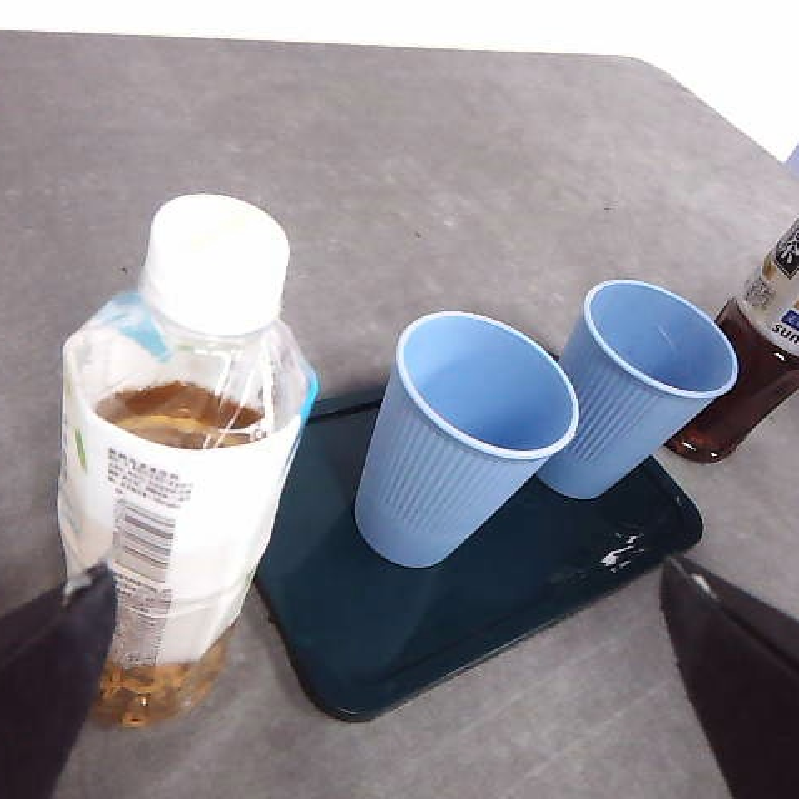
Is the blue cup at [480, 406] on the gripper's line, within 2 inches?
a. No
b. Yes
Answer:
a. No
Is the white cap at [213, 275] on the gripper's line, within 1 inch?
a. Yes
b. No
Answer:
b. No
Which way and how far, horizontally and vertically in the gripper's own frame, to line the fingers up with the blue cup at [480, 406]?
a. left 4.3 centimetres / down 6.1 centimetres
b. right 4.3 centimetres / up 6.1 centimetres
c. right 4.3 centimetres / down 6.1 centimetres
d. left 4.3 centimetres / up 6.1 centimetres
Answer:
c. right 4.3 centimetres / down 6.1 centimetres
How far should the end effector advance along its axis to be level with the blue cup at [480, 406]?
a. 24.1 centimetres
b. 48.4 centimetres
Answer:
a. 24.1 centimetres
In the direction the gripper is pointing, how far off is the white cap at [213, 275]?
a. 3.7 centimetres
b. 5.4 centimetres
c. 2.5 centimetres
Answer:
b. 5.4 centimetres
